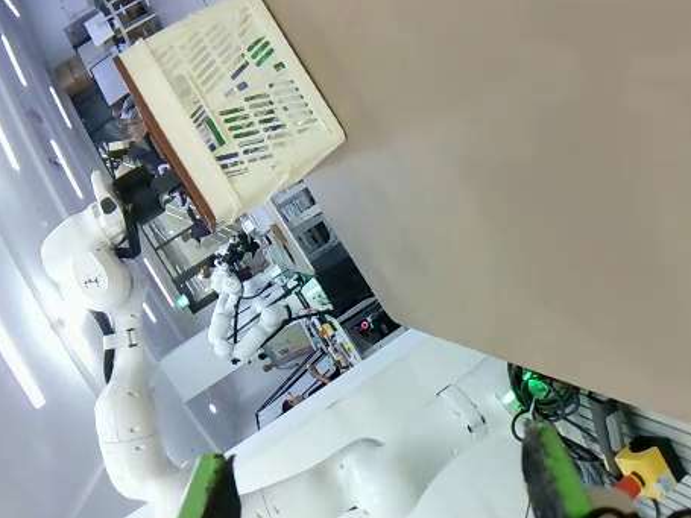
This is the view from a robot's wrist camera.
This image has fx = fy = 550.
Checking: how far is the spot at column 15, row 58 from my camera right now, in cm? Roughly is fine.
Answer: about 571 centimeters
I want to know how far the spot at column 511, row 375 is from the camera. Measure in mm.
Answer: about 885 millimeters
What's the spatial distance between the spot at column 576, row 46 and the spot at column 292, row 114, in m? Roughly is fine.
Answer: about 0.46 meters
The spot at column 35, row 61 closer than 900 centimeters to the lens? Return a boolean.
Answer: true
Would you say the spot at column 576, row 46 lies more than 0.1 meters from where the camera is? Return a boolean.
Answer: true
